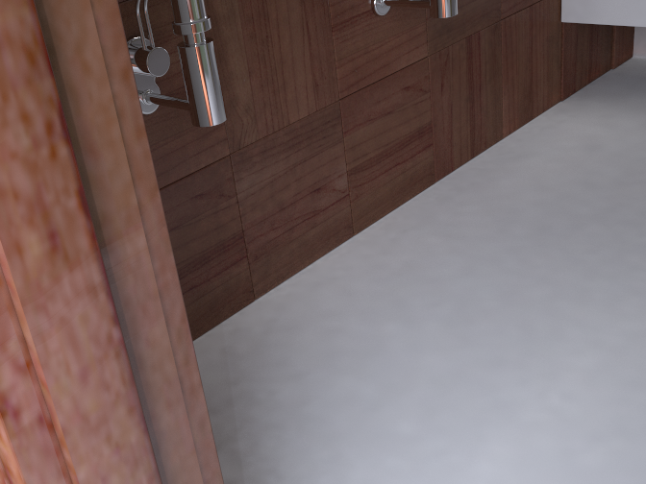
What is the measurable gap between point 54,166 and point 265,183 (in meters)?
1.16

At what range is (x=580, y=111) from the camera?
2.43 meters

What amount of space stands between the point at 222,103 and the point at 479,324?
2.05ft

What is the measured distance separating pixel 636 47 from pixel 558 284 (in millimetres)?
1438

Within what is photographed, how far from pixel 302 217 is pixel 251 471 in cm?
63

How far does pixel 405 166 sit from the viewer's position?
200 cm

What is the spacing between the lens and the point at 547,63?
2401mm

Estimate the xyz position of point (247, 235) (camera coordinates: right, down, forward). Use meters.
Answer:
(-0.15, -0.01, 1.65)

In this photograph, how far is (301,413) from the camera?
138 centimetres

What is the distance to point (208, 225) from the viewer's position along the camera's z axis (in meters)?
1.56

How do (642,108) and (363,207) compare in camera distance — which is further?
(642,108)

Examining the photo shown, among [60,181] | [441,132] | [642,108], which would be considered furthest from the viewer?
[642,108]

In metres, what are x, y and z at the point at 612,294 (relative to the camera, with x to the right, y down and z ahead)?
(0.53, 0.10, 1.59)

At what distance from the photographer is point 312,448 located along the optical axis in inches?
51.3

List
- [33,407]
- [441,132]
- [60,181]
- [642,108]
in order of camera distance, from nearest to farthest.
[60,181]
[33,407]
[441,132]
[642,108]

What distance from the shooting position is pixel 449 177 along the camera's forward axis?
2137 millimetres

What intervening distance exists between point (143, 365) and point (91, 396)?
2.8 inches

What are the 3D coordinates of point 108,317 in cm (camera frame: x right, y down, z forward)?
(-14, 5, 55)

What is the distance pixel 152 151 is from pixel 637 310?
892 mm

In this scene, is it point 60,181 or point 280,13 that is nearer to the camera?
point 60,181

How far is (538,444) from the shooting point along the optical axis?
1.26 m

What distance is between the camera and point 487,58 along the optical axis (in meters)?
2.16
